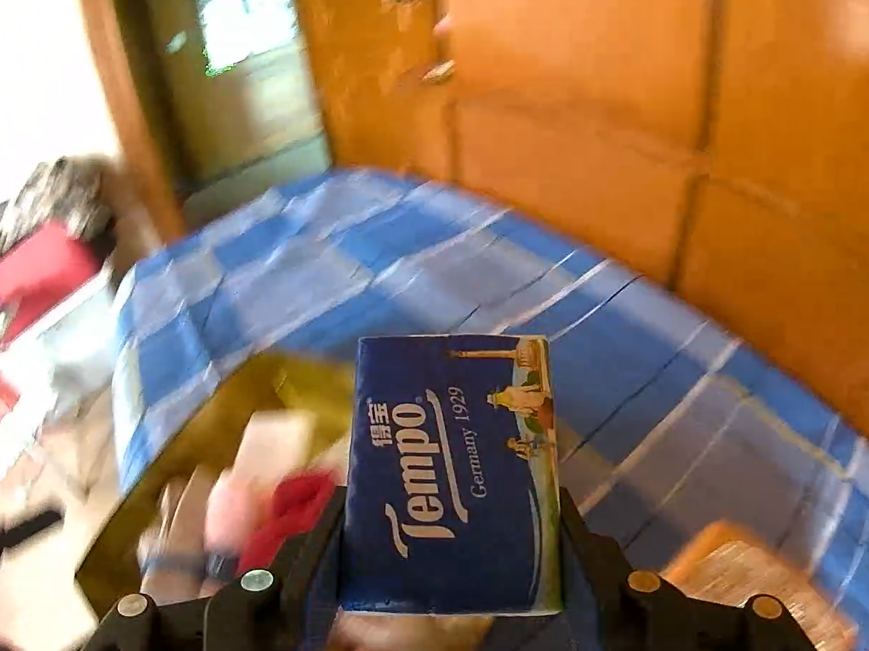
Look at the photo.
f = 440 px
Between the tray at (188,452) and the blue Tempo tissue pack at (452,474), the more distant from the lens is the tray.
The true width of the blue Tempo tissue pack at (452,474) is 5 centimeters.
